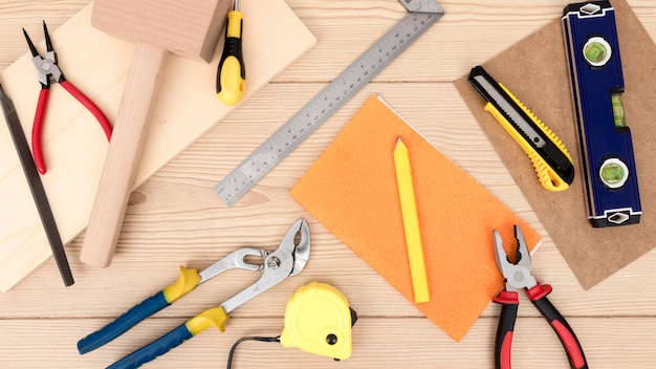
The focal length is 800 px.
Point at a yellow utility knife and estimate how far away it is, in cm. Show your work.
Position in the image: (526, 132)
Edges: (473, 68), (570, 183)
Size in the image = √((570 - 473)² + (183 - 68)²) = 150 px
True size ≈ 15.7 cm
Depth = focal length × true size / size in the image = 800 × 15.7 / 150 = 83.7 cm
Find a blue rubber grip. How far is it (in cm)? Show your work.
Position in the image: (123, 323)
Edges: (78, 350), (164, 298)
Size in the image = √((164 - 78)² + (350 - 298)²) = 100 px
True size ≈ 10.4 cm
Depth = focal length × true size / size in the image = 800 × 10.4 / 100 = 83.2 cm
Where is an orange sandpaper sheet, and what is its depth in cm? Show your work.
Position in the image: (440, 214)
Edges: (333, 143), (495, 294)
Size in the image = √((495 - 333)² + (294 - 143)²) = 221 px
True size ≈ 23.8 cm
Depth = focal length × true size / size in the image = 800 × 23.8 / 221 = 86.2 cm
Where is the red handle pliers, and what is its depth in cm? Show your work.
Position in the image: (42, 105)
Edges: (43, 22), (44, 173)
Size in the image = √((44 - 43)² + (173 - 22)²) = 151 px
True size ≈ 15.7 cm
Depth = focal length × true size / size in the image = 800 × 15.7 / 151 = 83.2 cm
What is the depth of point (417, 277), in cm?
84.5
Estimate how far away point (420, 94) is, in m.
0.864
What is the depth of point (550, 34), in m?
0.863
